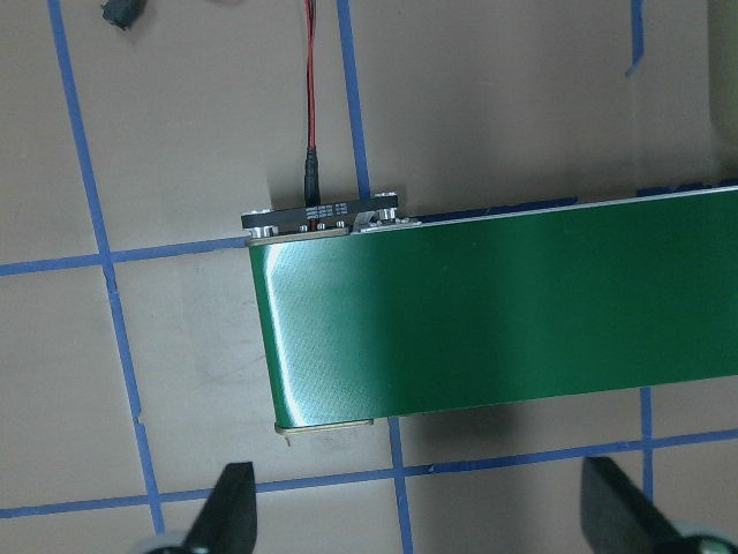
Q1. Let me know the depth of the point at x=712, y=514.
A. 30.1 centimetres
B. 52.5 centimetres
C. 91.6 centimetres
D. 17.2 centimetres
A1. B

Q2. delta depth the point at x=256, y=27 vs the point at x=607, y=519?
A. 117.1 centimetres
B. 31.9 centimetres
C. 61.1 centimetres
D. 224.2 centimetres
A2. B

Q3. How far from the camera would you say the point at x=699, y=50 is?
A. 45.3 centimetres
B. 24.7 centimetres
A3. A

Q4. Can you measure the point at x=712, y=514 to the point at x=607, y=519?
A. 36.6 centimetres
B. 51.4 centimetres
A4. B

